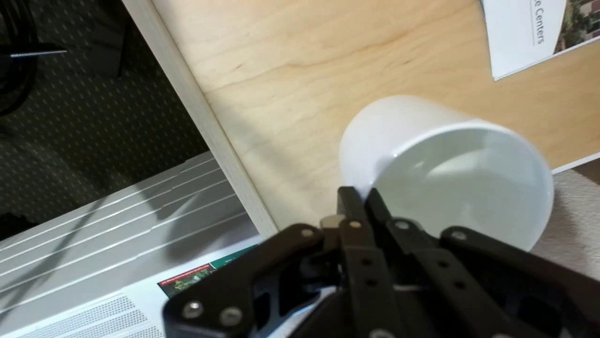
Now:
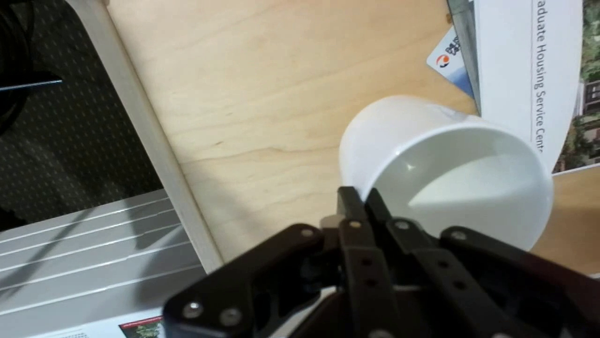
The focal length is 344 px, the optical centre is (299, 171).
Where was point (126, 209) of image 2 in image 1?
[140, 191]
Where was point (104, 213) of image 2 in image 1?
[119, 199]
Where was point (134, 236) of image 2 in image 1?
[153, 211]
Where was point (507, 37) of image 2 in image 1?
out of view
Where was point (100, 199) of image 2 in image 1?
[109, 191]
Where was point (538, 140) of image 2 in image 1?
[538, 22]
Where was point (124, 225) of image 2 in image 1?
[141, 204]
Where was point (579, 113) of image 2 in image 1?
out of view
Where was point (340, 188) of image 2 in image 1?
on the gripper
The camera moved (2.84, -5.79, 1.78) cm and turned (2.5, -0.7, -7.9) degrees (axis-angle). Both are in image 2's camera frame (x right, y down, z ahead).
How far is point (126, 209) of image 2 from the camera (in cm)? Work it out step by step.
Same point in image 1: (140, 191)
Lens distortion: small
Without the rotation = (140, 191) rotated by (-2.5, 0.7, 7.9) degrees = (142, 184)
Disparity in y = 184 - 209 = -25 px
Pixels from centre = 184 - 171 = 13 px
Depth = (focal length · move down - pixels from centre · move ahead) / disparity = (344 · (-5.79) - 13 · 1.78) / (-25) = (-1991.76 - 23.14) / (-25) = -2014.9 / (-25) = 80.6 cm
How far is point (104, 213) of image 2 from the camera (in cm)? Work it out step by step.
Same point in image 1: (119, 199)
Lens distortion: small
Without the rotation = (119, 199) rotated by (-2.5, 0.7, 7.9) degrees = (121, 189)
Disparity in y = 189 - 213 = -24 px
Pixels from centre = 189 - 171 = 18 px
Depth = (focal length · move down - pixels from centre · move ahead) / disparity = (344 · (-5.79) - 18 · 1.78) / (-24) = (-1991.76 - 32.04) / (-24) = -2023.8 / (-24) = 84.3 cm
